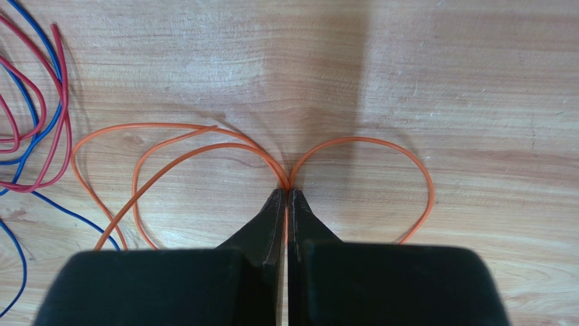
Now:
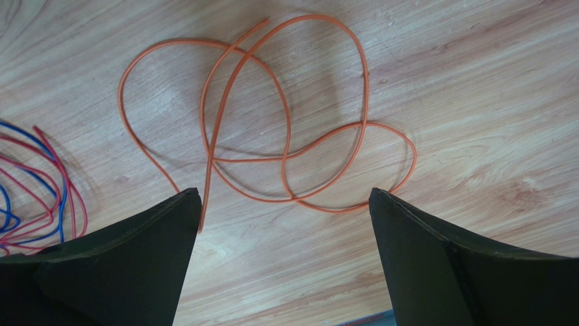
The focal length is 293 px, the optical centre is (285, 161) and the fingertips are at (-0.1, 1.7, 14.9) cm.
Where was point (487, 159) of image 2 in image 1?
[542, 288]
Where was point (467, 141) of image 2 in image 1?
[535, 264]
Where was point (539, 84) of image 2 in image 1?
out of view
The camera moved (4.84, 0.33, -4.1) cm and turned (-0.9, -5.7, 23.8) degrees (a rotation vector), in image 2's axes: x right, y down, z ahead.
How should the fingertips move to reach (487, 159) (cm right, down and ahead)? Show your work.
Same point in image 1: (542, 288)
Lens distortion: small
Without the rotation = (542, 288) rotated by (0.9, 5.7, -23.8) degrees = (630, 164)
Parallax in x = 630 − 487 = 143 px
Pixels from centre = 630 − 285 = 345 px
Depth = (focal length × move right − pixels from centre × move ahead) ÷ parallax = (293 × 4.84 − 345 × (-4.1)) ÷ 143 = (1418.12 − (-1414.5)) ÷ 143 = 2832.62 ÷ 143 = 19.8 cm
Right of the camera ≈ 13.8 cm
Down from the camera ≈ -0.2 cm
From the fingertips = (right, down, depth) − fingertips = (13.8, -0.2, 19.8) − (-0.1, 1.7, 14.9) = (13.9, -1.9, 4.9) cm
Between the fingers? no
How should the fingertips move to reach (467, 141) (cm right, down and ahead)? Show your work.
Same point in image 1: (535, 264)
Lens distortion: small
Without the rotation = (535, 264) rotated by (0.9, 5.7, -23.8) degrees = (611, 143)
Parallax in x = 611 − 467 = 144 px
Pixels from centre = 611 − 285 = 326 px
Depth = (focal length × move right − pixels from centre × move ahead) ÷ parallax = (293 × 4.84 − 326 × (-4.1)) ÷ 144 = (1418.12 − (-1336.6)) ÷ 144 = 2754.72 ÷ 144 = 19.1 cm
Right of the camera ≈ 12.0 cm
Down from the camera ≈ -1.3 cm
From the fingertips = (right, down, depth) − fingertips = (12.0, -1.3, 19.1) − (-0.1, 1.7, 14.9) = (12.1, -3.0, 4.2) cm
Between the fingers? no
